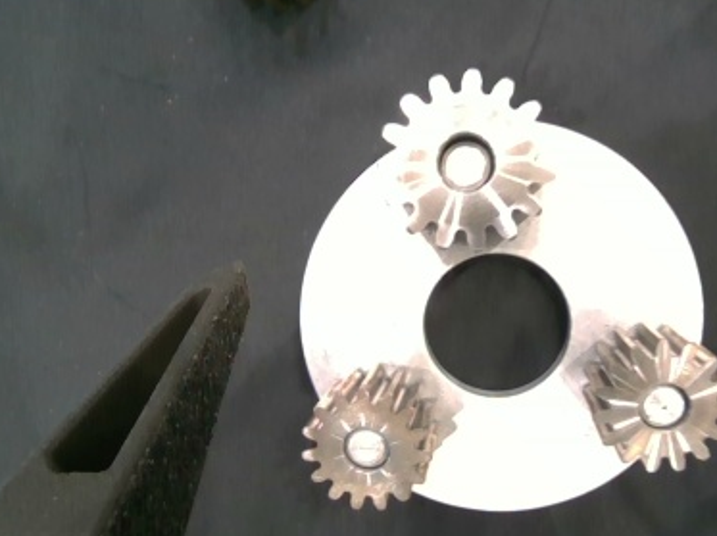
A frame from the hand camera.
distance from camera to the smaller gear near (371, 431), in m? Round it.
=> 0.19
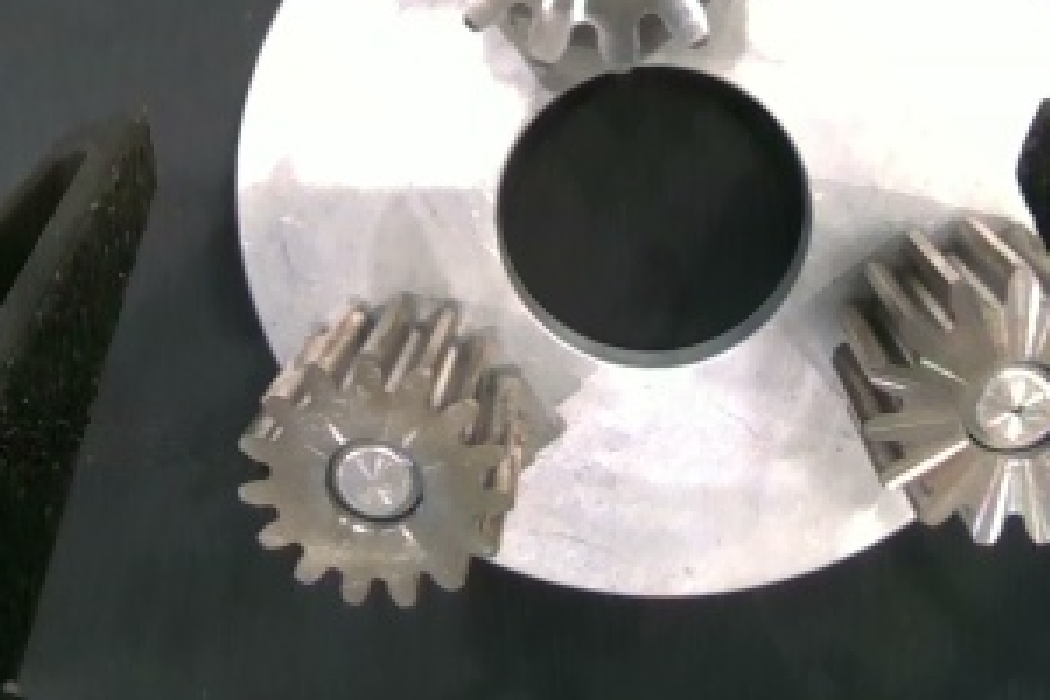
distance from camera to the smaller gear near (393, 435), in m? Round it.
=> 0.16
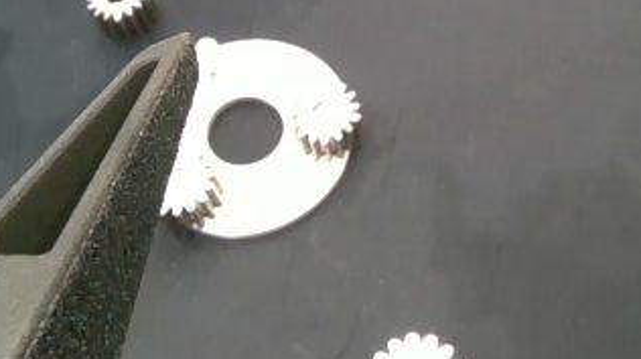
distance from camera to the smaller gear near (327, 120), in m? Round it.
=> 0.41
